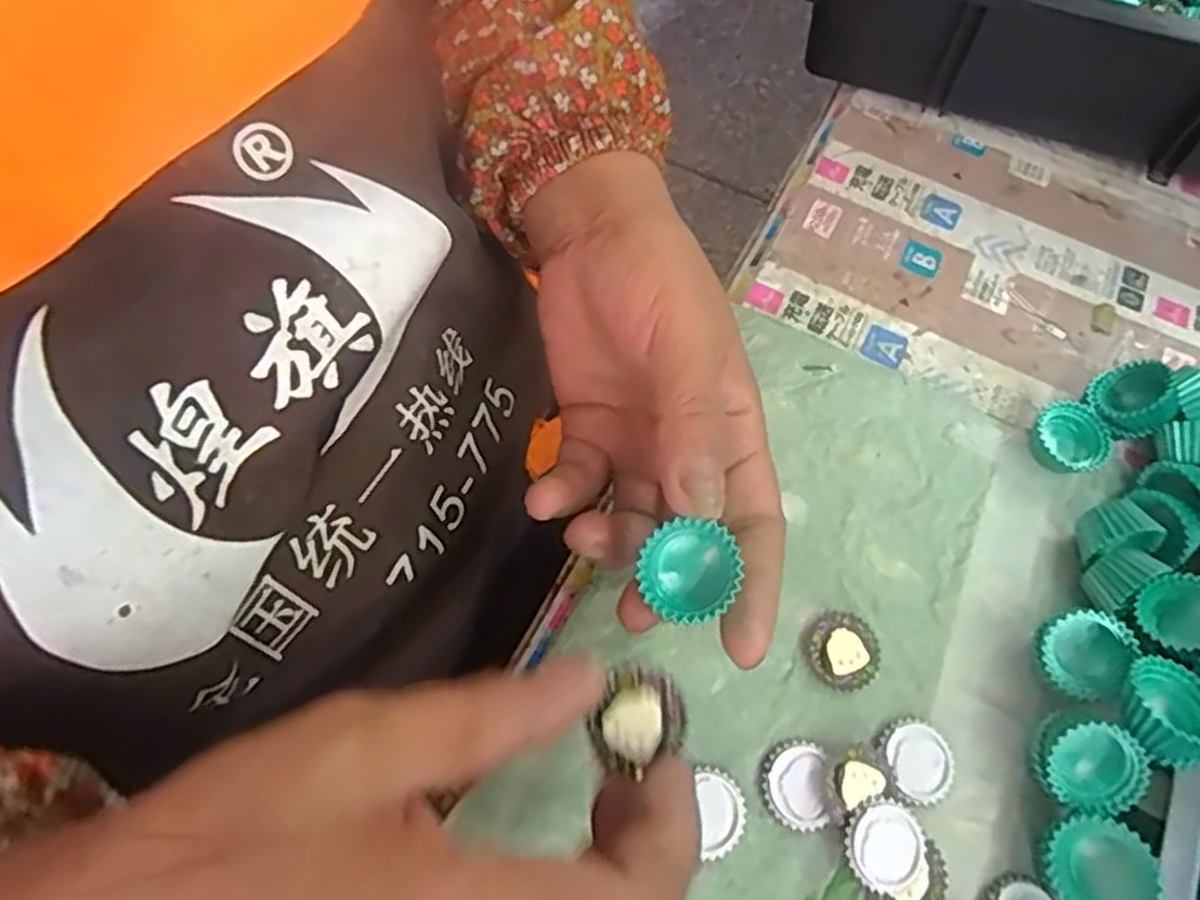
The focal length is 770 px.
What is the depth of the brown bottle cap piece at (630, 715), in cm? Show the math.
Endpoints: (636, 664), (635, 781)
True size ≈ 3.3 cm
Apparent size = √((636 − 635)² + (781 − 664)²) = 117 px
Depth = focal length × true size ÷ apparent size = 770 × 3.3 ÷ 117 = 21.7 cm
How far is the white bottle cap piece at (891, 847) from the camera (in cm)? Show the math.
Endpoints: (884, 799), (884, 896)
True size ≈ 3.3 cm
Apparent size = 896 − 799 = 97 px
Depth = focal length × true size ÷ apparent size = 770 × 3.3 ÷ 97 = 26.2 cm
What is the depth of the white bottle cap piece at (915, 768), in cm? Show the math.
Endpoints: (917, 718), (917, 806)
True size ≈ 3.2 cm
Apparent size = 806 − 718 = 88 px
Depth = focal length × true size ÷ apparent size = 770 × 3.2 ÷ 88 = 28.0 cm
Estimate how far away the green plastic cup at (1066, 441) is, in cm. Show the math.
Endpoints: (1028, 438), (1113, 438)
True size ≈ 3.8 cm
Apparent size = 1113 − 1028 = 85 px
Depth = focal length × true size ÷ apparent size = 770 × 3.8 ÷ 85 = 34.4 cm
